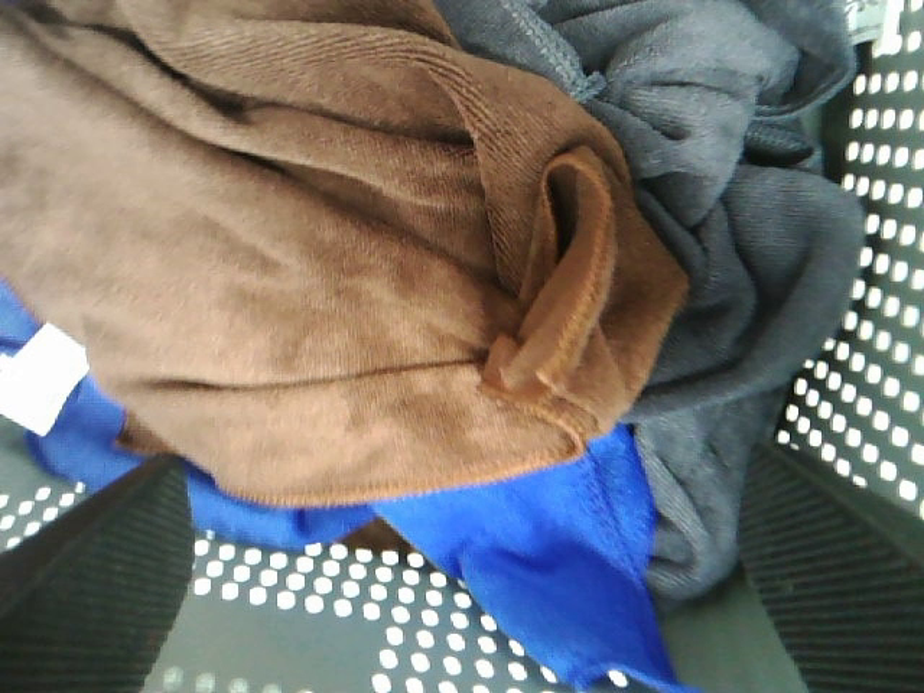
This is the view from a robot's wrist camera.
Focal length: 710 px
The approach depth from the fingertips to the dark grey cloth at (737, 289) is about 9.8 cm.
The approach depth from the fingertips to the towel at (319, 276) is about 10.7 cm.
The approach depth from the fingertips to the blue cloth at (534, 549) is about 9.9 cm.
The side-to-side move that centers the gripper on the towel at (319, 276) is 4.1 cm left.
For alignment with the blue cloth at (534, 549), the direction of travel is right.
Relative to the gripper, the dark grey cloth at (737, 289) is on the right.
